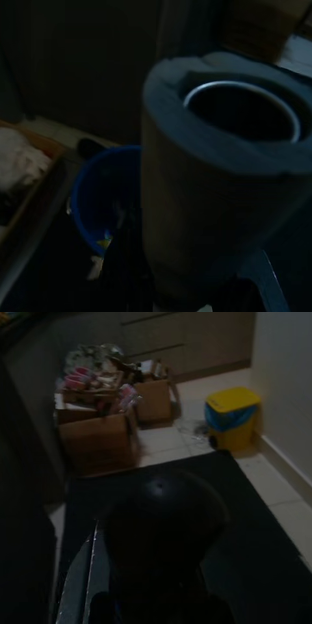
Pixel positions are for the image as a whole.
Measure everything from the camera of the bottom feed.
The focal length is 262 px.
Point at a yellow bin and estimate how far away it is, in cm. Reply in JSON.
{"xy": [231, 416], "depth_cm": 116.9}
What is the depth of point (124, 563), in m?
0.08
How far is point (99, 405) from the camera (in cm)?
125.6
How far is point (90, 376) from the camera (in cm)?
130.6
